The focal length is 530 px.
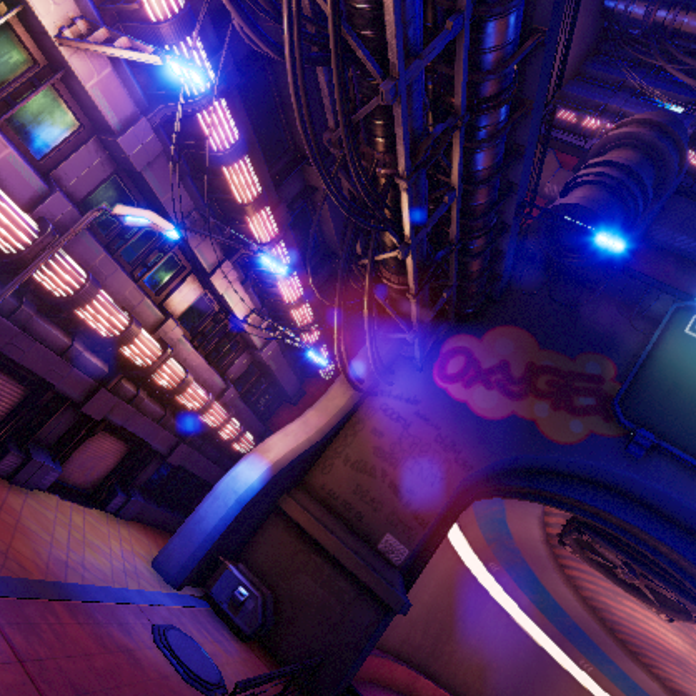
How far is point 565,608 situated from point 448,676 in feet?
31.9

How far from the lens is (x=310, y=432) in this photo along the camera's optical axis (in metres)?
18.6

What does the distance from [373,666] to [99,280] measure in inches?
899

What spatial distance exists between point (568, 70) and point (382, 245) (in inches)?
1314

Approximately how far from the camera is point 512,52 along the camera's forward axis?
449 inches

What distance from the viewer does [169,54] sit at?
24.5ft

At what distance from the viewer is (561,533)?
28346 millimetres

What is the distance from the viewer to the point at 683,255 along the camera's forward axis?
2420 cm

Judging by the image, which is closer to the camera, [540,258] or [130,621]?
[130,621]

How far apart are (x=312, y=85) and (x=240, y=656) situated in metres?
15.6

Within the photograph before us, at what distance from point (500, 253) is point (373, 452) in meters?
8.59

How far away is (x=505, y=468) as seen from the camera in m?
21.0

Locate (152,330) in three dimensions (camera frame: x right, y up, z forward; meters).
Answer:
(-5.24, 0.51, 13.92)

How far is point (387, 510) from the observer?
19.4m

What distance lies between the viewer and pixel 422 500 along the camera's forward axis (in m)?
19.4

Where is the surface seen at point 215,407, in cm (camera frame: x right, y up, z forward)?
(-440, -188, 1754)

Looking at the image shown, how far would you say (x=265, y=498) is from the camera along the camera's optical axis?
1823cm

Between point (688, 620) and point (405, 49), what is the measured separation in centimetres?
2589

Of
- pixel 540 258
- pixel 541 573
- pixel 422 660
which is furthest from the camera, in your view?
pixel 541 573

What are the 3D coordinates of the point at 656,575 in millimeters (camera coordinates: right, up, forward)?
(12057, -8799, 22502)

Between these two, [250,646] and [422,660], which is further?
[422,660]

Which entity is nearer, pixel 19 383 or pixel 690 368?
pixel 19 383

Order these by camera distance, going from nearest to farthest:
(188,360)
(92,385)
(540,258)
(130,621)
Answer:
(130,621) < (92,385) < (188,360) < (540,258)
